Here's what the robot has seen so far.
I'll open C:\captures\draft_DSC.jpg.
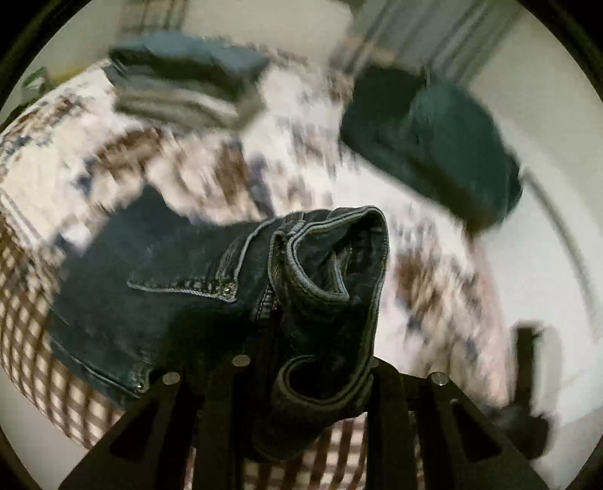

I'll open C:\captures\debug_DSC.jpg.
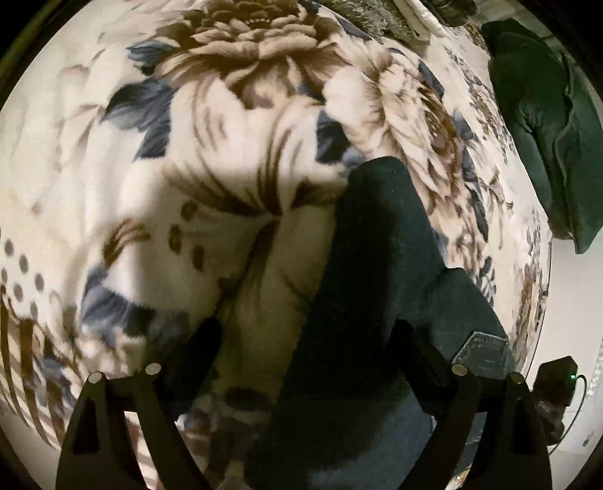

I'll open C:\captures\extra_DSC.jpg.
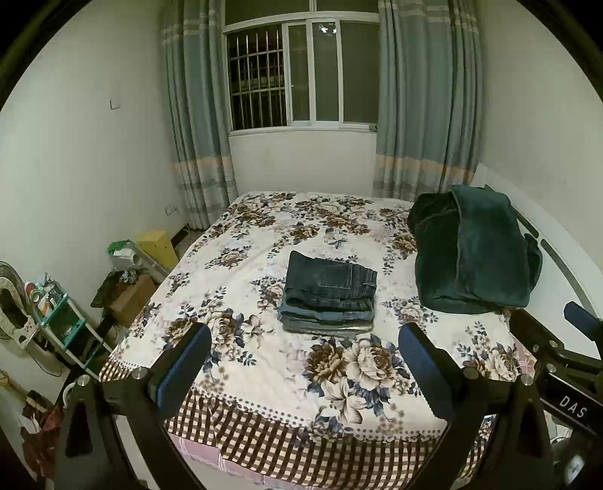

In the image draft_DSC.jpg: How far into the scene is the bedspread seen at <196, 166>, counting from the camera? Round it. ~34 cm
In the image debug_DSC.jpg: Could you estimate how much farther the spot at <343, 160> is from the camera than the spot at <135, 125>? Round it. ~5 cm
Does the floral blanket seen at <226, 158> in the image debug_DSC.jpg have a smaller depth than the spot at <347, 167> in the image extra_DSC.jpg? yep
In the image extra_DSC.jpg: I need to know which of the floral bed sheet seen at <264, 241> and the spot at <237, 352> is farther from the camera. the floral bed sheet seen at <264, 241>
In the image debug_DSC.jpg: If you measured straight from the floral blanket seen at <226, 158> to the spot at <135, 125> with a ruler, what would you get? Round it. ~6 cm
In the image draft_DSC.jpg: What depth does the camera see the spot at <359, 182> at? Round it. ~49 cm
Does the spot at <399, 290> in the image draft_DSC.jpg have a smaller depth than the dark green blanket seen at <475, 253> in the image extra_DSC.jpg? yep
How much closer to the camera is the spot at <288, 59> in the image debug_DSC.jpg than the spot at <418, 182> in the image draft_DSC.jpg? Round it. 41 cm
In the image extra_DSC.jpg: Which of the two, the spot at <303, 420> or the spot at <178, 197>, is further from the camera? the spot at <178, 197>
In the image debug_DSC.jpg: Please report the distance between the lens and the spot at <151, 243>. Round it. ~9 cm
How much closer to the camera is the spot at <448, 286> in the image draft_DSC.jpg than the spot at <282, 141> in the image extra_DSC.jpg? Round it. 90 cm
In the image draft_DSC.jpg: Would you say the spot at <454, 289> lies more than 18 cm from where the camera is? yep
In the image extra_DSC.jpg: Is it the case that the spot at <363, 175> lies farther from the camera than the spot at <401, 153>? yep
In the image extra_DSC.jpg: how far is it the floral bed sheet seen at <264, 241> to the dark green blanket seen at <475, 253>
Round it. ~79 cm
